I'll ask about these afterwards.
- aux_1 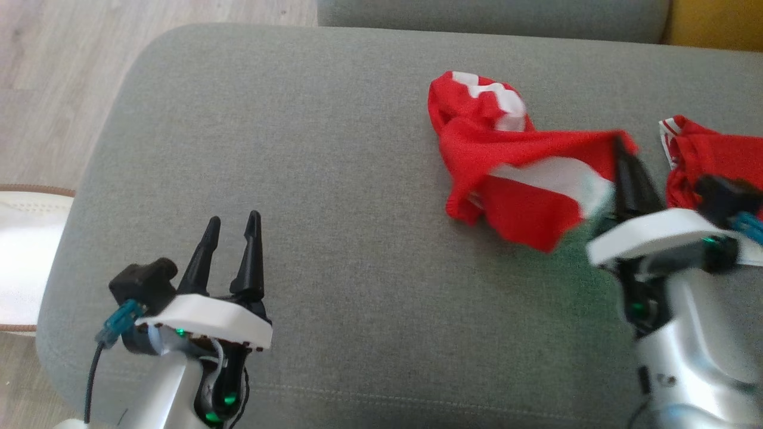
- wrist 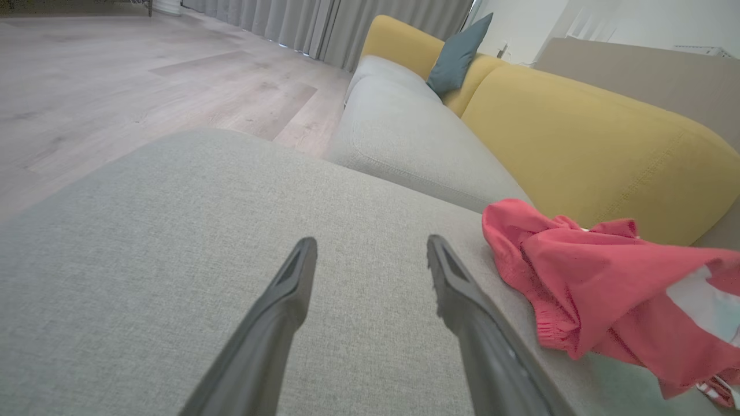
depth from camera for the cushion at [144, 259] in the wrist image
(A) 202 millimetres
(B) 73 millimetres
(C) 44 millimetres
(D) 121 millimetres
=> A
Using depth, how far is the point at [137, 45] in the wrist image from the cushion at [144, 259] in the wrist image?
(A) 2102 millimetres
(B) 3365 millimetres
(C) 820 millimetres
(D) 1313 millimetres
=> A
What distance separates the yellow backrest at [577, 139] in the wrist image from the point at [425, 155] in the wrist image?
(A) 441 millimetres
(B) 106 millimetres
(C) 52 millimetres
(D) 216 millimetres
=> A
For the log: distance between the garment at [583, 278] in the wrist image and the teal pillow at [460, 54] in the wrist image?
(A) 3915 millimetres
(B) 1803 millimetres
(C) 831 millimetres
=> B
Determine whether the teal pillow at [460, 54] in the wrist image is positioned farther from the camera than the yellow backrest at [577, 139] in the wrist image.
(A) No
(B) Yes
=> B
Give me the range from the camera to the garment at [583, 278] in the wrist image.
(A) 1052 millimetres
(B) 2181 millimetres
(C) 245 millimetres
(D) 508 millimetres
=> C
